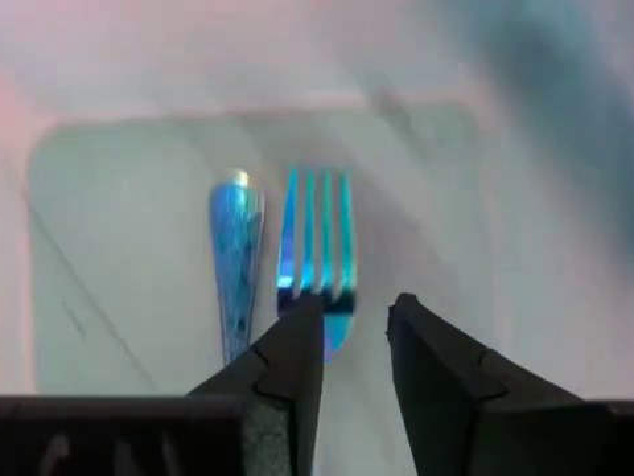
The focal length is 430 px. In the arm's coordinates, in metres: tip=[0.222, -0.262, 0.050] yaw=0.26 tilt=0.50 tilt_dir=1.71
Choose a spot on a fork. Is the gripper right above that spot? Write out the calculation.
Fork: at (317, 253)
Spot straight below the gripper: (335, 308)
Error right in the picture ≈ -0.006 m
Error up in the picture ≈ 0.019 m
Picture right, in the arm's axes = (cos(yaw), sin(yaw)) = (cos(0.26), sin(0.26)) = (0.966, 0.257)
Picture up, in the arm's axes = (-sin(yaw), cos(yaw)) = (-0.257, 0.966)
Move = error right × picture right + error up × picture up = -0.006 × (0.966, 0.257) + 0.019 × (-0.257, 0.966) = (-0.011, 0.017) m
Target = tip + move = (0.222, -0.262) + (-0.011, 0.017) = (0.211, -0.245) m
Length of the move = √((-0.011)² + 0.017²) = 0.02025 m
Lined up (within 0.02 m)? 0.02025 ≥ 0.02, so no
